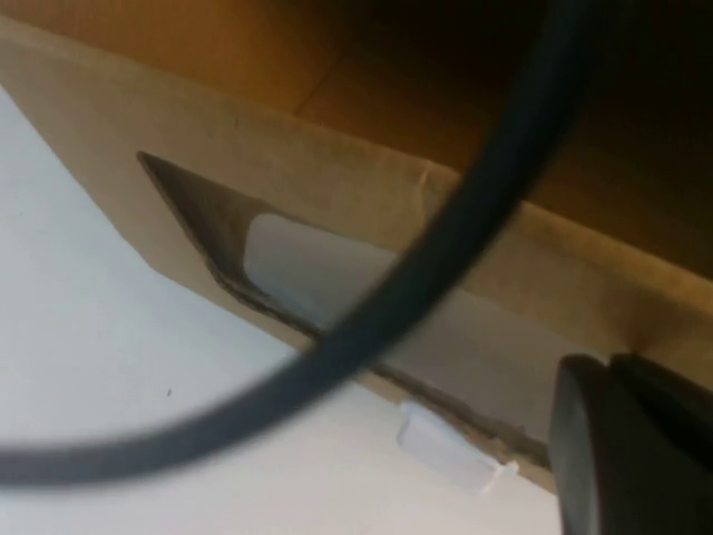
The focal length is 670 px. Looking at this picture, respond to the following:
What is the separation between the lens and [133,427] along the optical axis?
422 mm

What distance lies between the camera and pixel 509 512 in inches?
14.31

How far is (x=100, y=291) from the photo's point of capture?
47.8cm

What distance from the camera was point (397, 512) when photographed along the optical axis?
0.372 metres

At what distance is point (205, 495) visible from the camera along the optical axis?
0.393 m

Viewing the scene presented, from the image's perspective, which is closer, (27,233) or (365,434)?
(365,434)

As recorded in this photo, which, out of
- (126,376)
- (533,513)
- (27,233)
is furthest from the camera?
(27,233)

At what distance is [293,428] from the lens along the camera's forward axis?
1.329 feet

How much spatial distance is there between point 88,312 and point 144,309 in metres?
0.040

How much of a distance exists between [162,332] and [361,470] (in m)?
0.166

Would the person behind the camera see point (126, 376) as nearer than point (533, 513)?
No

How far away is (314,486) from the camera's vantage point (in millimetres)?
386

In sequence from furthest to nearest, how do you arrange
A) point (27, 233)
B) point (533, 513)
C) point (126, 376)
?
point (27, 233)
point (126, 376)
point (533, 513)

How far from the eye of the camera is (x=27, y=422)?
435 mm

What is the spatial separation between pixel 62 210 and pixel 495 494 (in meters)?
0.379

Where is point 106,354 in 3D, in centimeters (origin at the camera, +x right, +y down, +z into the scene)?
(-16.0, 4.9, 45.2)

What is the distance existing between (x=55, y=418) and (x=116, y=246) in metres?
0.131

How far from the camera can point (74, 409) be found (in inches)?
17.11

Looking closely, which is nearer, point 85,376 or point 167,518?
point 167,518

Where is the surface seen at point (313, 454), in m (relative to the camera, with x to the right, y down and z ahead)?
(-0.019, 0.101, 0.396)

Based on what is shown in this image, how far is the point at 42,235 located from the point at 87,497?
21.1 centimetres

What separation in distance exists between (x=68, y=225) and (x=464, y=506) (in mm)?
353

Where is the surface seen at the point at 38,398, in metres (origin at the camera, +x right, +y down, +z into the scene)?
(-0.201, 0.076, 0.442)
